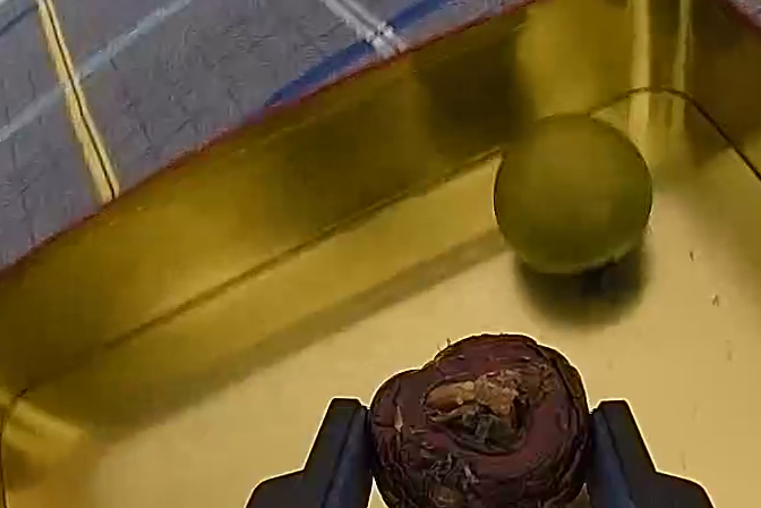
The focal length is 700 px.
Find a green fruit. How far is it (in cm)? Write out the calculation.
Pixel: (572, 191)
Edges: (494, 194), (651, 194)
Span in the image = 651 - 494 = 157 px
True span ~ 3.5 cm
Distance = focal length * true span / span in the image = 700 * 3.5 / 157 = 15.6 cm
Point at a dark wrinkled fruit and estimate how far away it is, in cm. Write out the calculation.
Pixel: (484, 431)
Edges: (375, 453), (588, 433)
Span in the image = sqrt((588 - 375)**2 + (453 - 433)**2) = 214 px
True span ~ 3.2 cm
Distance = focal length * true span / span in the image = 700 * 3.2 / 214 = 10.5 cm
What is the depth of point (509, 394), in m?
0.103
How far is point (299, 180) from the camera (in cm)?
17.0
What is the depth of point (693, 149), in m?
0.180
